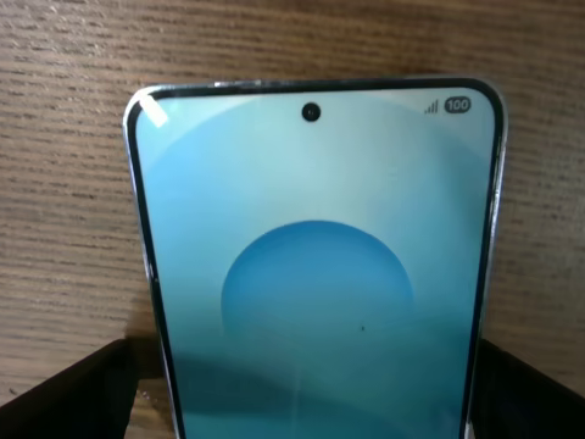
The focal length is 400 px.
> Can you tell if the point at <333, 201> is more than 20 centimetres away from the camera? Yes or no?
no
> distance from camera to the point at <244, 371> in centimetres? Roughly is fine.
9 centimetres
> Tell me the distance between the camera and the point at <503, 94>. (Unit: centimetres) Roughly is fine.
8 centimetres
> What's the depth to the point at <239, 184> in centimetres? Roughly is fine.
8 centimetres
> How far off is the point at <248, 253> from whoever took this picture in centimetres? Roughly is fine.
8 centimetres
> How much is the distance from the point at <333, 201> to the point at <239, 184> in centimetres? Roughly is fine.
2 centimetres
